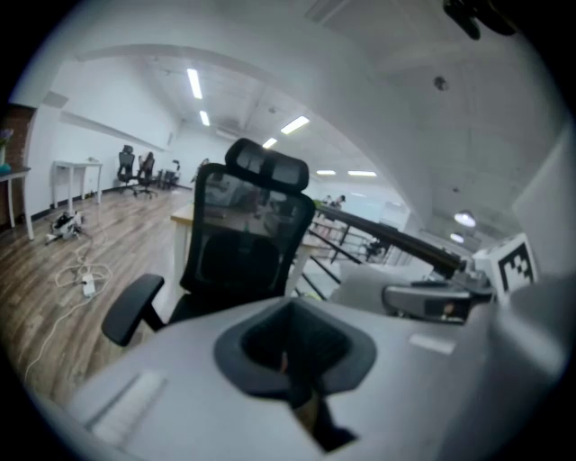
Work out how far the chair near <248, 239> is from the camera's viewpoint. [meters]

The chair near <248, 239> sits about 0.534 meters away.

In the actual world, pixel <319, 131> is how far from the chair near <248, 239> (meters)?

Looks like 4.611 meters.

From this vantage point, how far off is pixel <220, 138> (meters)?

The camera is 4.586 meters from pixel <220, 138>.

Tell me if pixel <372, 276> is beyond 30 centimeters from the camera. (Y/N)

N

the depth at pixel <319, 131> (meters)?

Around 3.662 meters.

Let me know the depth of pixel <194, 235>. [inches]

Maybe 17.8 inches.

